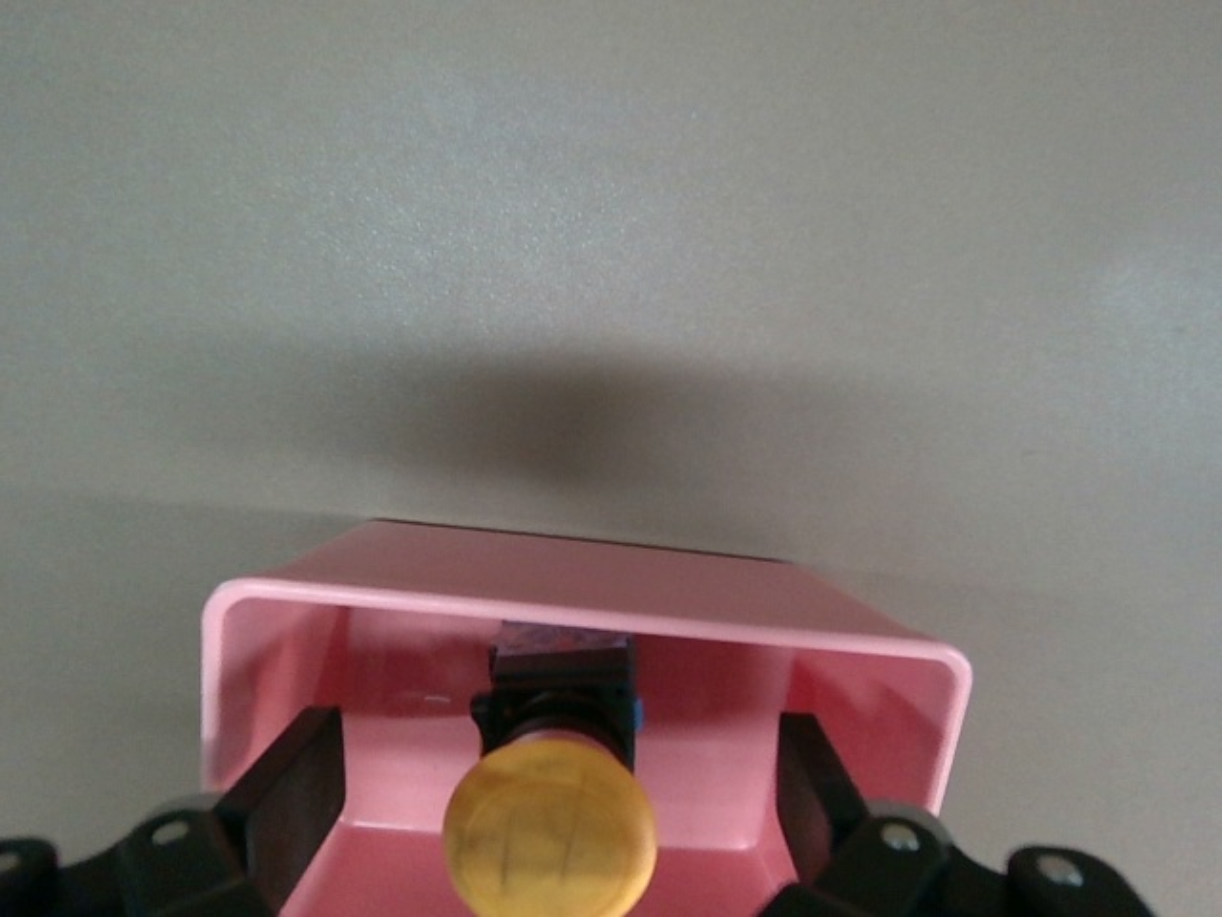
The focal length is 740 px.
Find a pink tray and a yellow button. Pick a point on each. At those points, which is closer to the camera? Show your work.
Pink tray: pixel (375, 625), depth: about 20.3 cm
Yellow button: pixel (548, 820), depth: about 12.7 cm
Compare the depths: 12.7 < 20.3
Closer to the camera: yellow button
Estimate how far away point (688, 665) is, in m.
0.213
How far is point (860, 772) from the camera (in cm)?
17.7
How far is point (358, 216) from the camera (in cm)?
18.6
